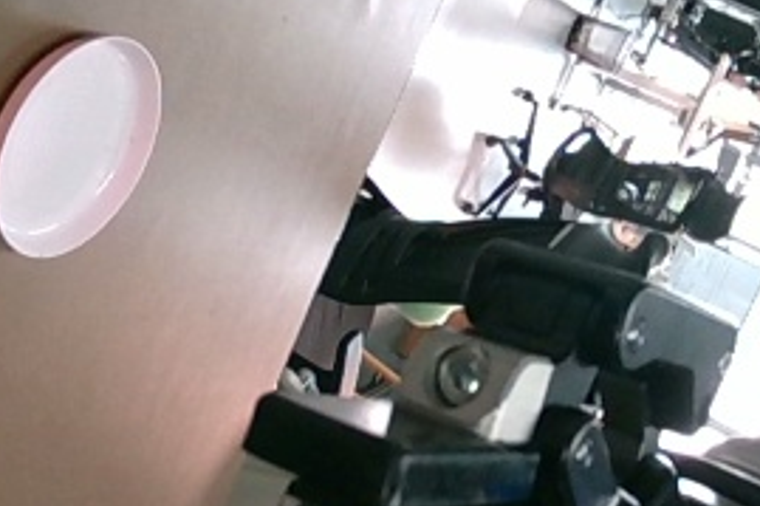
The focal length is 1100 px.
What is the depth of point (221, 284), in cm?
125.3
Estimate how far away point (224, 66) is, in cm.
104.0
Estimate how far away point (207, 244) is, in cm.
117.6
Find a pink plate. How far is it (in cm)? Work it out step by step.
Pixel: (72, 142)
Edge pixels: (11, 243), (133, 40)
Size in pixels = √((133 − 11)² + (243 − 40)²) = 237 px
Real size ≈ 18.3 cm
Depth = focal length × real size ÷ size in pixels = 1100 × 18.3 ÷ 237 = 84.9 cm
